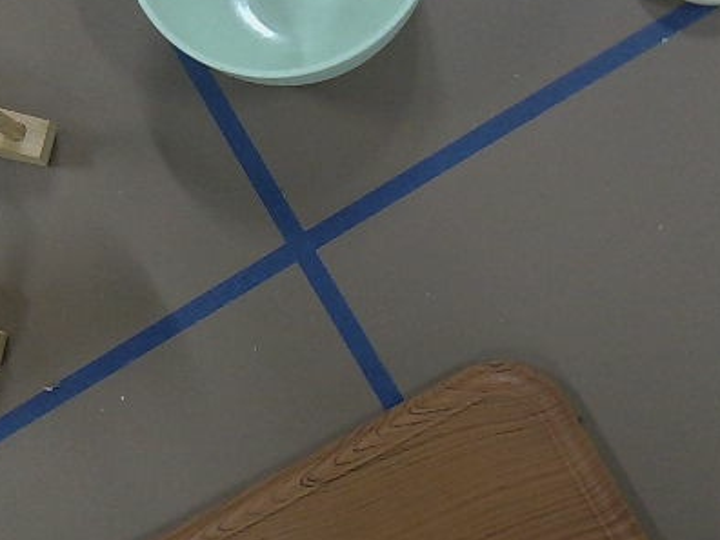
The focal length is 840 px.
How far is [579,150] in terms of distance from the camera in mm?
383

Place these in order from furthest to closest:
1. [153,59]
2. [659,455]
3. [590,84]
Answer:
1. [153,59]
2. [590,84]
3. [659,455]

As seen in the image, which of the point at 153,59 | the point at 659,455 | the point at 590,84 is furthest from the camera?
the point at 153,59

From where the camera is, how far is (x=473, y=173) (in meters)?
0.39

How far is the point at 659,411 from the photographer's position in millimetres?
364

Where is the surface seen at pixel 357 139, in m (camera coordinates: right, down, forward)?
(-0.001, -0.061, 0.395)

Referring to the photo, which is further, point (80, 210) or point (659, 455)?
point (80, 210)

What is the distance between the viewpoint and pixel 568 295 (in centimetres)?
37.5

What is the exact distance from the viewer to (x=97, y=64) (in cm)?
41.5

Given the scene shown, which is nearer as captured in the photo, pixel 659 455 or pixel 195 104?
pixel 659 455

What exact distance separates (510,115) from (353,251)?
0.312 feet

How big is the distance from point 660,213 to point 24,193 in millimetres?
298

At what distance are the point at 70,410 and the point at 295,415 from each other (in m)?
0.11

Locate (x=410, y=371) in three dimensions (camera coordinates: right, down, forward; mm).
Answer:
(23, 46, 379)

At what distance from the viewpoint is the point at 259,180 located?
398 millimetres

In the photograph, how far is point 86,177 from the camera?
16.07 inches

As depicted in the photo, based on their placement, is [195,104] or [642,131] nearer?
[642,131]

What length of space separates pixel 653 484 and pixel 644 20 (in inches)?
8.17

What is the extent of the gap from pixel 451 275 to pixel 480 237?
0.071 ft

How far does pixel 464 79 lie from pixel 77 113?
0.613ft

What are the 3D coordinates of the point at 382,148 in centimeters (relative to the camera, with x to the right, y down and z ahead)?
(1.1, -5.6, 39.4)

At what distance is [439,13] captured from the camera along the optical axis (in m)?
0.40

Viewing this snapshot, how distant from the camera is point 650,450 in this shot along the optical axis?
1.188 feet
